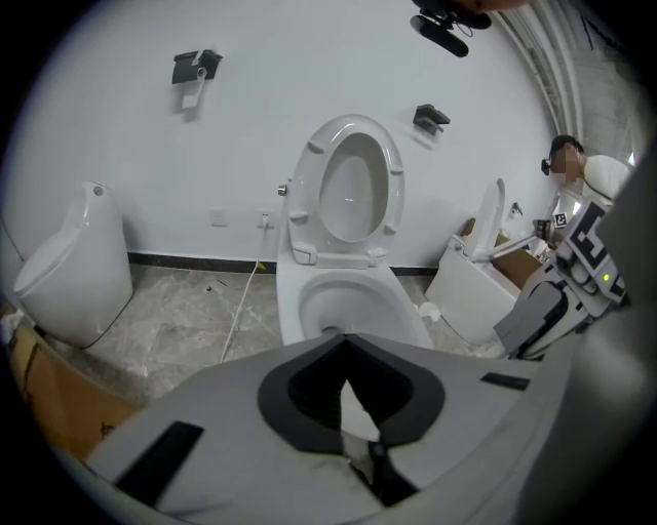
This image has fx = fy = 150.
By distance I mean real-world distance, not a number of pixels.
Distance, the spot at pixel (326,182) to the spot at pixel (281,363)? The distance is about 43.9 centimetres.
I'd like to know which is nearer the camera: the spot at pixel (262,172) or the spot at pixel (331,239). I'd say the spot at pixel (331,239).
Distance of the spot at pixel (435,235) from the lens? The spot at pixel (435,235) sits about 105.4 centimetres away.
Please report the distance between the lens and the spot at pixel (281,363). Close to 6.6 centimetres.
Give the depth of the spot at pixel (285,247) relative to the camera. It's 44.8 centimetres away.
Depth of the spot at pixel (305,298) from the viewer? It's roughly 39.1 centimetres from the lens.
